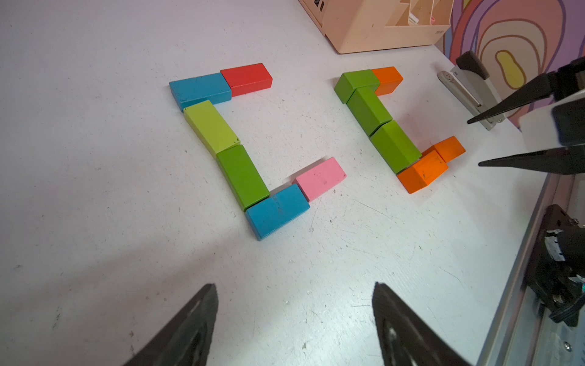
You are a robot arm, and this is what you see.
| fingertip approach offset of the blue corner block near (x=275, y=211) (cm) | 10.2 |
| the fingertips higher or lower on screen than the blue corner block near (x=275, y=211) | lower |
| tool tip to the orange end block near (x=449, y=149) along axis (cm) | 22.6 |
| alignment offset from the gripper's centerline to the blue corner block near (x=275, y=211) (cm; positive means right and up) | -1.8, -2.7 |
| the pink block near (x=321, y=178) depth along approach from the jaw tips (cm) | 14.3 |
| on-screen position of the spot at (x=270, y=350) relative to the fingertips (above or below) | below |
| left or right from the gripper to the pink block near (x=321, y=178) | right |
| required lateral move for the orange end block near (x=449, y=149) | right |
